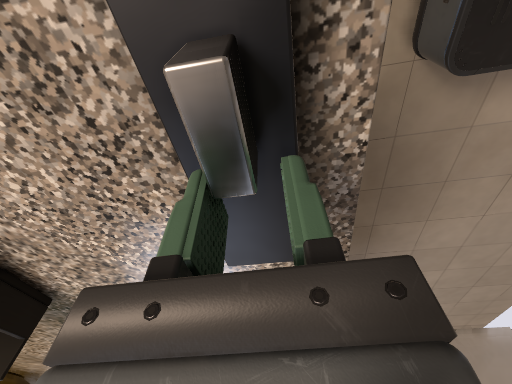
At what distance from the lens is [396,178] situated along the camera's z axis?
1187 mm

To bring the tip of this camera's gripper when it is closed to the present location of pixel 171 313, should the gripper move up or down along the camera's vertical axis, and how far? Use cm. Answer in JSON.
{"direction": "down", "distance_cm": 3.2}

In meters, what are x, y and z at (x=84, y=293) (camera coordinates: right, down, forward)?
(-0.050, 0.030, 0.071)

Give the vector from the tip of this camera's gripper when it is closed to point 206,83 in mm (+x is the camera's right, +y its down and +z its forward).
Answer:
(-14, -35, -52)

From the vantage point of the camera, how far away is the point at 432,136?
3.378 ft

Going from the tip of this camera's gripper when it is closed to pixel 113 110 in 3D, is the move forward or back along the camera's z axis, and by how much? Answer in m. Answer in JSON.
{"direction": "forward", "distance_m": 0.019}

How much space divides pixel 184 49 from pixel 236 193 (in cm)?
6.1

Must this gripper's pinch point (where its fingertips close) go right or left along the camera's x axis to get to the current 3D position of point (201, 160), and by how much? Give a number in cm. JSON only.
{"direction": "left", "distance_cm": 2.0}

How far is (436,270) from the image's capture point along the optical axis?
5.798ft

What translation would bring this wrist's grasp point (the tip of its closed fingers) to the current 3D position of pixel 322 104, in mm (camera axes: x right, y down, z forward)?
(43, -52, 16)

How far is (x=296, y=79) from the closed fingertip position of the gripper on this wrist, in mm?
68

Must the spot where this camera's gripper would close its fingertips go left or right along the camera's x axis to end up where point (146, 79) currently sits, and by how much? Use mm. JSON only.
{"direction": "left", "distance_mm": 48}

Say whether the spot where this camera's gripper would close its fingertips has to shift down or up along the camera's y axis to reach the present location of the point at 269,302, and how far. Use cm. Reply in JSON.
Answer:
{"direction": "down", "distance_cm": 2.8}

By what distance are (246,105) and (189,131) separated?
0.032 metres

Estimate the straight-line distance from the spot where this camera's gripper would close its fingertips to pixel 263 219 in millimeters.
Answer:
50

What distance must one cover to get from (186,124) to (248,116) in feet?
0.109

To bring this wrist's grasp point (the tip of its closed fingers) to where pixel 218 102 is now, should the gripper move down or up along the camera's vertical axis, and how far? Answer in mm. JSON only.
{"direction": "up", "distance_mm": 30}

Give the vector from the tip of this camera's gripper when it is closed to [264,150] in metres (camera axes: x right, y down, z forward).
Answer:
(0.007, -0.022, 0.005)

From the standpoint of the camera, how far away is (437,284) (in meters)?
1.910

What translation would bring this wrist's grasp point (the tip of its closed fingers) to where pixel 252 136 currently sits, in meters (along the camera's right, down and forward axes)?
(0.001, -0.026, -0.012)
